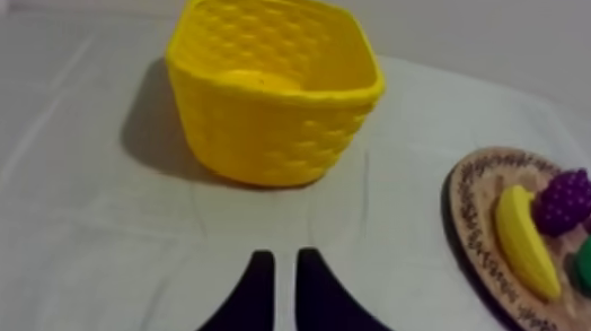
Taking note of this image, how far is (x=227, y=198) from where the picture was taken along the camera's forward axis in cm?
38.8

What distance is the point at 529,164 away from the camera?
537mm

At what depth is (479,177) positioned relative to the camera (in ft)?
1.584

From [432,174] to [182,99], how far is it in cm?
29.2

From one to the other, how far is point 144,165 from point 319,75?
0.241 metres

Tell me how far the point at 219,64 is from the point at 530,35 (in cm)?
53.8

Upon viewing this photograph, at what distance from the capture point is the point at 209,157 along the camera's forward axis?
0.387 m

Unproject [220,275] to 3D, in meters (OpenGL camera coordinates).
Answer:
(-0.057, -0.084, -0.324)

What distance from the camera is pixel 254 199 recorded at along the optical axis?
0.395 m

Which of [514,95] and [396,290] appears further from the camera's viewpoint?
[514,95]

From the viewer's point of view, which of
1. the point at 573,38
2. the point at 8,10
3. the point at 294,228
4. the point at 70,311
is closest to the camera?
the point at 70,311

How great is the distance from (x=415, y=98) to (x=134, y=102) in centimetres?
38.5

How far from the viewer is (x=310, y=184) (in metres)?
0.428

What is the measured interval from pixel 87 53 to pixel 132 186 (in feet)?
0.871

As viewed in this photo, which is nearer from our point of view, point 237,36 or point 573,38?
point 237,36

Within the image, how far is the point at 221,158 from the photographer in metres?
0.378

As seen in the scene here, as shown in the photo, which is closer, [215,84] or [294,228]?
[215,84]

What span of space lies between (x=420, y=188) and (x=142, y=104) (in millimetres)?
320

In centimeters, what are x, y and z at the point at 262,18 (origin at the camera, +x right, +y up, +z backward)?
(-4.0, 17.9, -51.2)

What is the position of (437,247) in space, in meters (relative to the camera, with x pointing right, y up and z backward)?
(0.136, -0.078, -0.398)

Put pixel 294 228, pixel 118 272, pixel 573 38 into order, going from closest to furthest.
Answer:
pixel 118 272 → pixel 294 228 → pixel 573 38

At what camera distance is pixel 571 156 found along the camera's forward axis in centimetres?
61.0

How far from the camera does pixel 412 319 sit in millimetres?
329
